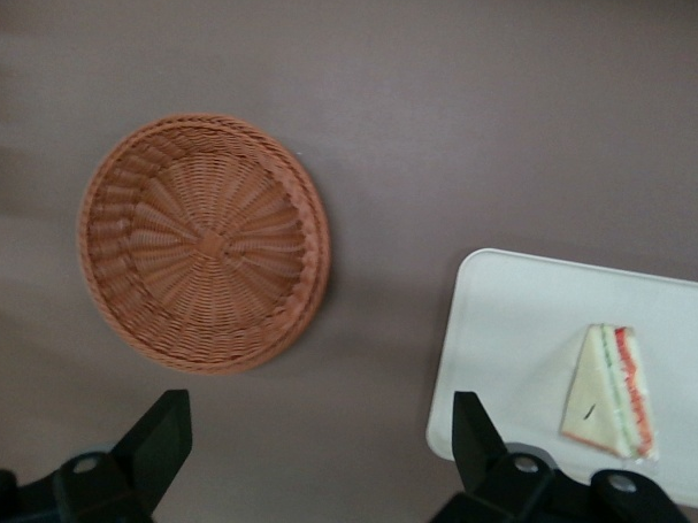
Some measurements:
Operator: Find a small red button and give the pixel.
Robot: I don't see a small red button.
Operator: Give the pixel coordinates of any tray.
Robot: [505, 339]
